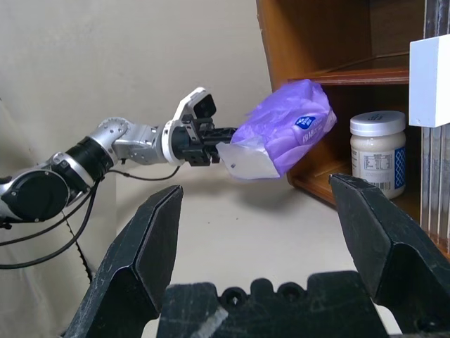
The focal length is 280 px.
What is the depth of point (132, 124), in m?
0.43
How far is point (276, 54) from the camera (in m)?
0.39
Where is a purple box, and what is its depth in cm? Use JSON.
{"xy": [287, 127], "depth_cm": 30.8}
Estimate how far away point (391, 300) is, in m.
0.07
